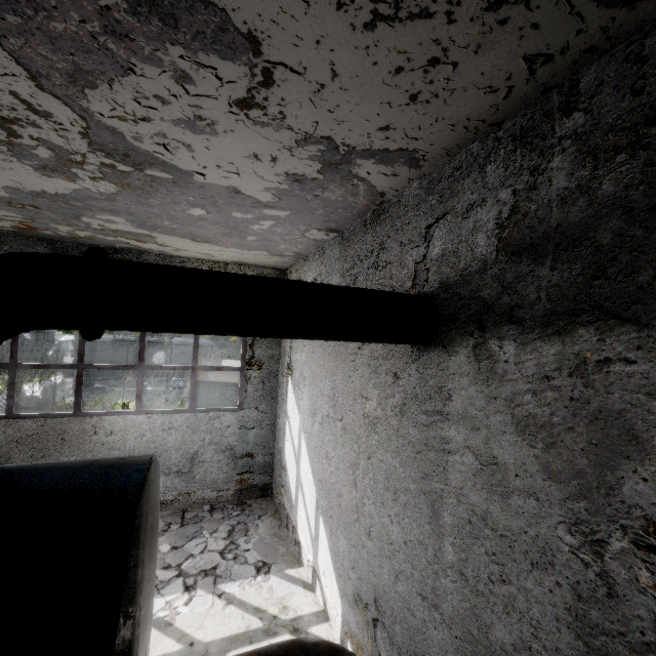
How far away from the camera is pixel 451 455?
10.8 ft

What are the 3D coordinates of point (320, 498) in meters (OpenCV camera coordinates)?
(-0.15, 3.31, 6.37)

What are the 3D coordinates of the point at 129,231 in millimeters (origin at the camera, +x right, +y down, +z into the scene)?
(-4169, -2036, 6895)

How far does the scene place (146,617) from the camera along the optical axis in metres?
3.34

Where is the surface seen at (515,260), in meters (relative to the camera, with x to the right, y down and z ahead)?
(1.57, -0.56, 2.75)

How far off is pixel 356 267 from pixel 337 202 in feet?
3.66

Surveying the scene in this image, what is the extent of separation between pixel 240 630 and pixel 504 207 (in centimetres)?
721

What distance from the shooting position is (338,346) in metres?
5.98

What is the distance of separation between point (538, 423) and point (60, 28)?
4.38 meters

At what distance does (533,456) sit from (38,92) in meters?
5.10

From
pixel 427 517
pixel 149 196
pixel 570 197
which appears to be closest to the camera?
pixel 570 197

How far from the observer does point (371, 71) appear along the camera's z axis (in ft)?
8.00

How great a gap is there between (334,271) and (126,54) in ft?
14.4

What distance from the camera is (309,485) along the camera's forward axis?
6992 millimetres

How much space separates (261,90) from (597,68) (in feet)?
7.99

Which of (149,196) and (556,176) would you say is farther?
(149,196)

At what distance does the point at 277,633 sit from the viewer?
5387 mm

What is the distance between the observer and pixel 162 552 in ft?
23.5

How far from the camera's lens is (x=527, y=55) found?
2.24m

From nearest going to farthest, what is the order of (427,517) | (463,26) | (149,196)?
(463,26)
(427,517)
(149,196)

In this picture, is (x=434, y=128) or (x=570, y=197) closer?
(x=570, y=197)

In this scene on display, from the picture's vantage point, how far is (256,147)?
3518mm

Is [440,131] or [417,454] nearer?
[440,131]
